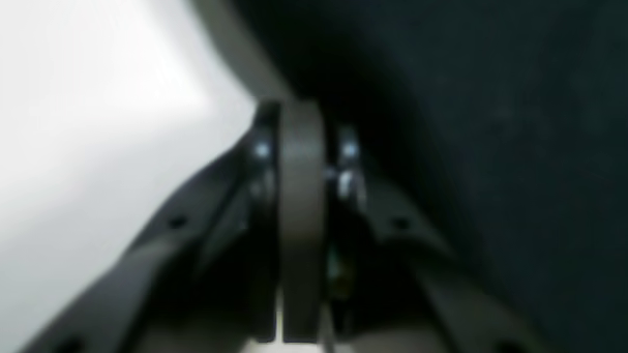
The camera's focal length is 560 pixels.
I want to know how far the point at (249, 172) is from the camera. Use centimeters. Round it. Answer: about 10 cm
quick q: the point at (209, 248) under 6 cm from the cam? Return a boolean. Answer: false
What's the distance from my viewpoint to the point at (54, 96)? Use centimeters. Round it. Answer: about 12 cm
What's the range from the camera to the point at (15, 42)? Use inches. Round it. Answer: about 5 in
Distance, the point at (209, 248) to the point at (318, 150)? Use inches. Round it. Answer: about 1 in
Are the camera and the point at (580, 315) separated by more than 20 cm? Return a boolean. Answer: false
